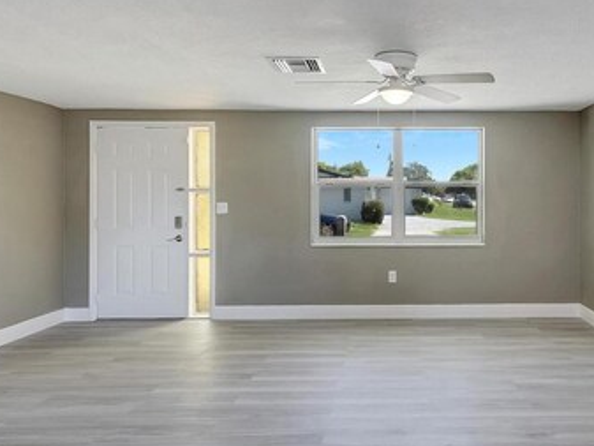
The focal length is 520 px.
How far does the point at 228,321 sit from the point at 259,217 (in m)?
1.15

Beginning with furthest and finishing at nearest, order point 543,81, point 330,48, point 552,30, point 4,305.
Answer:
point 4,305, point 543,81, point 330,48, point 552,30

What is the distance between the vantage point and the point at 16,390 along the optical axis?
161 inches

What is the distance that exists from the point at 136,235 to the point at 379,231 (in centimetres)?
264

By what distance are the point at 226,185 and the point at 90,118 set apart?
63.1 inches

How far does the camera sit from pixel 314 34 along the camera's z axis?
2.98 metres

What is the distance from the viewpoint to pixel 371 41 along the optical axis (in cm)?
303

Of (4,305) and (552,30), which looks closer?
(552,30)

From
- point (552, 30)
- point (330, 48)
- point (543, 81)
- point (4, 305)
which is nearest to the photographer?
point (552, 30)

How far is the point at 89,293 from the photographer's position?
6206 mm

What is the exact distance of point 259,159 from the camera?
19.3 feet

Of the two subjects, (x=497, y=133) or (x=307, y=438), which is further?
(x=497, y=133)

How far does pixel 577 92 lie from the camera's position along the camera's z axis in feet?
14.0

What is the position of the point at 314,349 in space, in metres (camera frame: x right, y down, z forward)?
(0.18, 1.09, 4.65)

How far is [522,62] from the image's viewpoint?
3356 mm

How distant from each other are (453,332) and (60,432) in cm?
328

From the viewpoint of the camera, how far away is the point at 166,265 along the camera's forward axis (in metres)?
6.10

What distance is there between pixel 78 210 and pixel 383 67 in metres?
4.26

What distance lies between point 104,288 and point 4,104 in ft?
6.84

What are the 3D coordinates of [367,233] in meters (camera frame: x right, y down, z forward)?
(0.81, 0.11, 5.85)

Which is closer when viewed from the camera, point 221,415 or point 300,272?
point 221,415

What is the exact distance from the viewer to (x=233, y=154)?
591cm

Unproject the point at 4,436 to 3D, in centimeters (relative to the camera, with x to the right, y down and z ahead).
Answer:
(-157, 117, 333)
